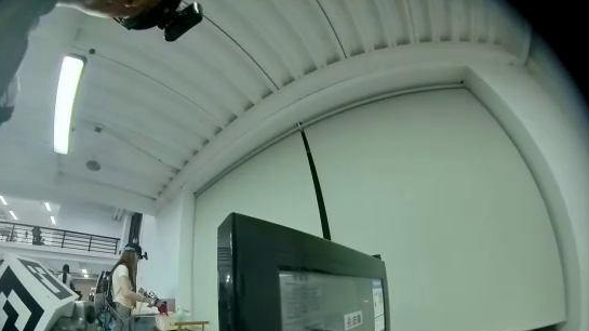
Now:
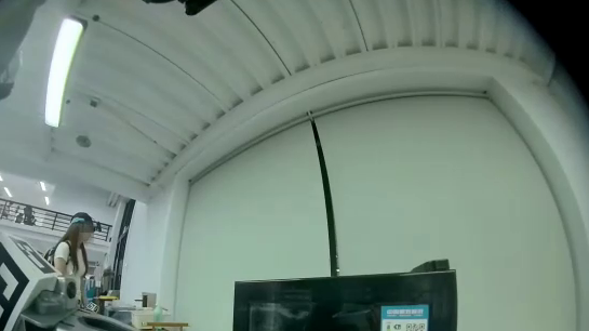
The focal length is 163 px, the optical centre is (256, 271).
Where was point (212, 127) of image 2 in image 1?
[211, 143]
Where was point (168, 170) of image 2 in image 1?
[173, 184]
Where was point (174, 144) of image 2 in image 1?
[177, 160]
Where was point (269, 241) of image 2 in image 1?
hidden
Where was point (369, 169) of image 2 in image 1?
[354, 173]
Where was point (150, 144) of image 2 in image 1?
[155, 162]
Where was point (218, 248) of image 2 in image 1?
hidden
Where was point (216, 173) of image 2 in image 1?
[219, 185]
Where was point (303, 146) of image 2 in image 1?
[295, 155]
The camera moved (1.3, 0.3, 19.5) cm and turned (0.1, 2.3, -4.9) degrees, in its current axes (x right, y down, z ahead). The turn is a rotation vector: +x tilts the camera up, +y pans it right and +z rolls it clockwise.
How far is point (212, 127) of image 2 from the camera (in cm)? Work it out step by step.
Same point in image 1: (211, 143)
Lens distortion: too large to triangulate
Estimated depth ≈ 142.1 cm
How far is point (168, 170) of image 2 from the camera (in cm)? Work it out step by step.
Same point in image 1: (173, 184)
Lens distortion: too large to triangulate
Estimated depth ≈ 189.1 cm
